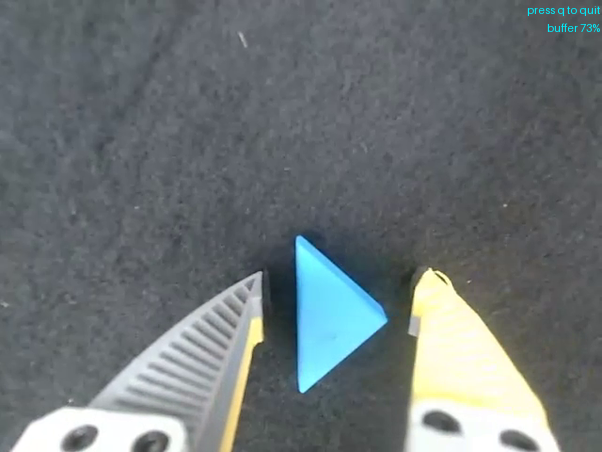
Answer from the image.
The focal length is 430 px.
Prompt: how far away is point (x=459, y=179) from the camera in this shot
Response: ~4.2 inches.

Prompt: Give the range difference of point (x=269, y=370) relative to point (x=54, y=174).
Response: ~0.9 inches.

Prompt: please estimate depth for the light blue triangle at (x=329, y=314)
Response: ~4.4 inches.

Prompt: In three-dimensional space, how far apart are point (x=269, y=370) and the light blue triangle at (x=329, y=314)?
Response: ~1.1 inches.

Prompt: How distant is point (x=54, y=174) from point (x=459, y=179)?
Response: ~3.8 inches.

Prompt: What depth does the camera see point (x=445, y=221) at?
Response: ~4.3 inches.

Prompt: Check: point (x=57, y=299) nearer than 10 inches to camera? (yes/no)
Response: Yes.

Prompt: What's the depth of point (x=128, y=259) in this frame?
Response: ~4.3 inches.

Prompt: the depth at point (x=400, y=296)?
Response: ~4.6 inches.

